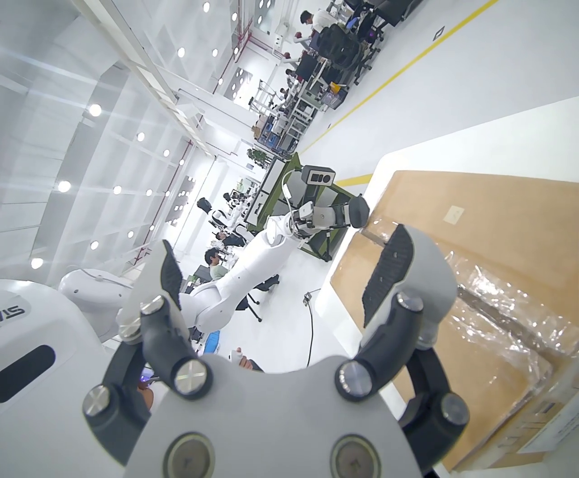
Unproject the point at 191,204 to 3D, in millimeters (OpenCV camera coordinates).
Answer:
(-2654, -716, 6418)

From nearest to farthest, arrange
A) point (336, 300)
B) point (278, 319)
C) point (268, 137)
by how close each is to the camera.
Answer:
point (336, 300)
point (278, 319)
point (268, 137)

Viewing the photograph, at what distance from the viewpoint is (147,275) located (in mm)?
92

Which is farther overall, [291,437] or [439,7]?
[439,7]

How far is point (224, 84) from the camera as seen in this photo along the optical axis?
6.27 m

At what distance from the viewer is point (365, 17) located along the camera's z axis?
3.13m

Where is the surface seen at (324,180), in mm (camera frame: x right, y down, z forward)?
(94, -105, 467)

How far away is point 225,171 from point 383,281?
6648 mm

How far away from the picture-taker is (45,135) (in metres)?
3.24

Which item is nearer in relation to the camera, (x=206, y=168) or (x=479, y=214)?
(x=479, y=214)

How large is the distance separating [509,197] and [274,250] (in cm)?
41.1

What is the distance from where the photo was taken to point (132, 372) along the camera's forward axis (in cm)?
6.8

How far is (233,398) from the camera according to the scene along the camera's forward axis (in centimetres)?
5.5

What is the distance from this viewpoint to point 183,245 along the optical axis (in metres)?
6.33

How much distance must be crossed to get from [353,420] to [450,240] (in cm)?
25.7

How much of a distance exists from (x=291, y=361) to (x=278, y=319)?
64.8 cm

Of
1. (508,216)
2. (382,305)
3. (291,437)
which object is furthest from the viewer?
(508,216)

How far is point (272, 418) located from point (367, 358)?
30 mm

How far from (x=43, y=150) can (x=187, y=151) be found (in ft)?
11.38

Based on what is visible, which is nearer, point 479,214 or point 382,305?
point 382,305

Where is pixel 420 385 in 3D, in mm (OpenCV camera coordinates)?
(47, 52, 66)

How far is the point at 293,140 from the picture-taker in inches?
218.75

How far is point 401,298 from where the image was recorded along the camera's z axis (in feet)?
0.23
